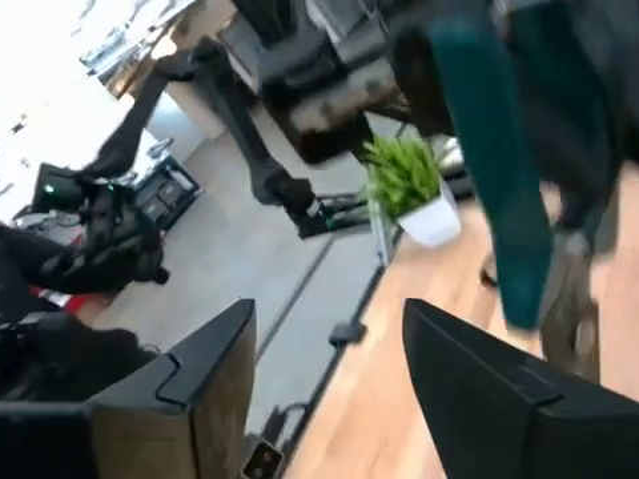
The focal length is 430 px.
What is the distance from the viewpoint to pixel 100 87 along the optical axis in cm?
400.1

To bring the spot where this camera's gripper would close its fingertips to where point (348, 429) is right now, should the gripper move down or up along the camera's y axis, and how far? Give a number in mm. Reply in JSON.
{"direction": "down", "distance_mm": 184}

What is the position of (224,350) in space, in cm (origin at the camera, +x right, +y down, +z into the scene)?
(-1.7, 2.0, 7.5)

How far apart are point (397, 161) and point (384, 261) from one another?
16.8cm

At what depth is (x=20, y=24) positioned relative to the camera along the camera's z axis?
361.9 cm

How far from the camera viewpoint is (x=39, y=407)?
33mm

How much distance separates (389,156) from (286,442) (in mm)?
365

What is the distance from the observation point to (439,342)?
3.41 inches

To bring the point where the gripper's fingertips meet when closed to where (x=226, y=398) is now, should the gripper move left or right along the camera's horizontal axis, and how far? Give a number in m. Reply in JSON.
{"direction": "left", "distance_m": 0.018}

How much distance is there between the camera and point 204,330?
8.3cm

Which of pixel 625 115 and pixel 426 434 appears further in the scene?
pixel 426 434

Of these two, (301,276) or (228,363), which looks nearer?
(228,363)

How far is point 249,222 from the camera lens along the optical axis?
4.238 metres

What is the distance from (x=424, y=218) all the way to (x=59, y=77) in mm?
4412

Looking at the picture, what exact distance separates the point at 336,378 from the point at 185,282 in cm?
392.9

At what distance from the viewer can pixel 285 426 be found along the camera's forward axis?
19.96 inches

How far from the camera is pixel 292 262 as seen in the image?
10.014 feet

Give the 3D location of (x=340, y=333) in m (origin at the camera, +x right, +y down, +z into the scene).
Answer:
(0.026, 0.126, 0.583)

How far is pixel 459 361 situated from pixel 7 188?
463.5cm

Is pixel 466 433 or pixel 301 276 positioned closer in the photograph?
pixel 466 433

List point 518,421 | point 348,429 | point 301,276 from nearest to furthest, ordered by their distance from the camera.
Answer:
point 518,421
point 348,429
point 301,276

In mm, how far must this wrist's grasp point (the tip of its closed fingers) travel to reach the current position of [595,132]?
86

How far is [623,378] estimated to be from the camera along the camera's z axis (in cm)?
33.3

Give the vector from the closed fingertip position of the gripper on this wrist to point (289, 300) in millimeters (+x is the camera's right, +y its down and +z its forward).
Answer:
(-195, 360, 2589)

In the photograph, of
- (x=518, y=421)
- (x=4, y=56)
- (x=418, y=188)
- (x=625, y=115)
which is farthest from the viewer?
(x=4, y=56)

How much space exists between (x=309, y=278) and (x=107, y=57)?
10.006 ft

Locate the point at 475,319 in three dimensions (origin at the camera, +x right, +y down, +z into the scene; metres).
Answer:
(0.163, 0.084, 0.464)
